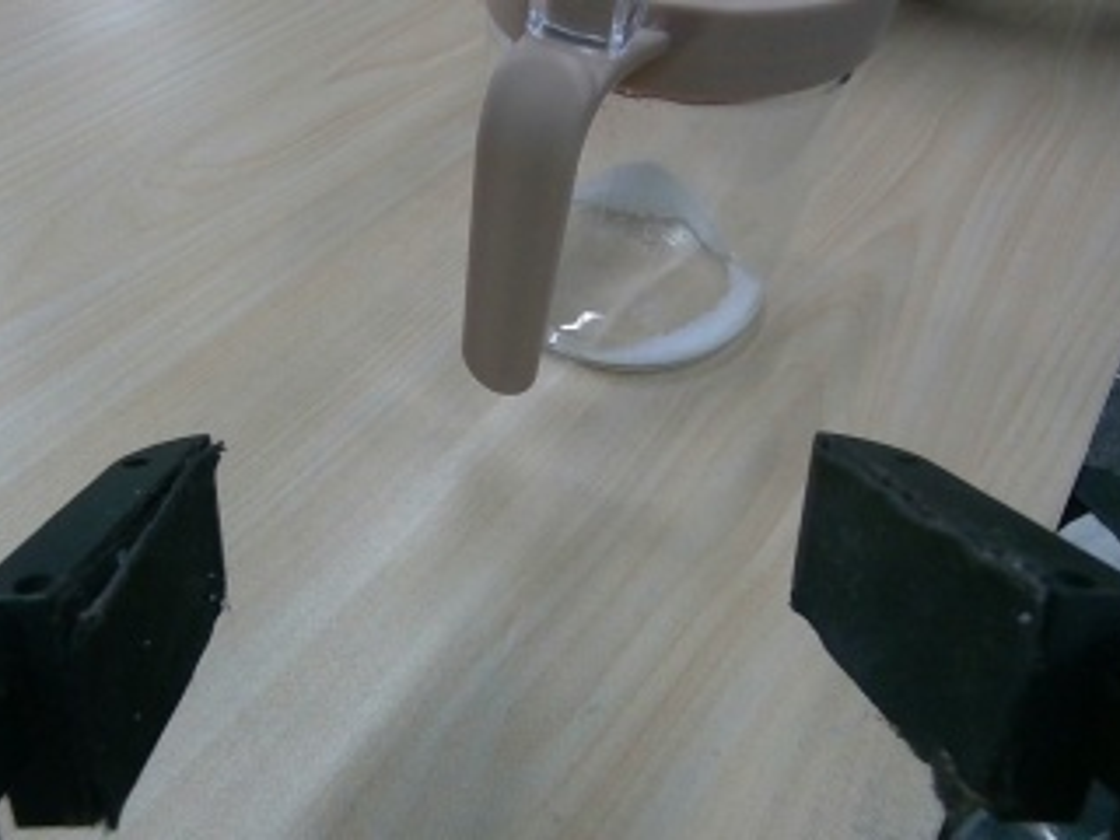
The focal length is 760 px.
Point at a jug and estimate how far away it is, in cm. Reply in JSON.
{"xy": [617, 257], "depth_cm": 17.2}
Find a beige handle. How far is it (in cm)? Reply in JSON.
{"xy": [551, 82], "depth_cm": 11.8}
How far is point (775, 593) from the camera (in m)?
0.161
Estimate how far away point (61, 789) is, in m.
0.067
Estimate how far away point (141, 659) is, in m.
0.075
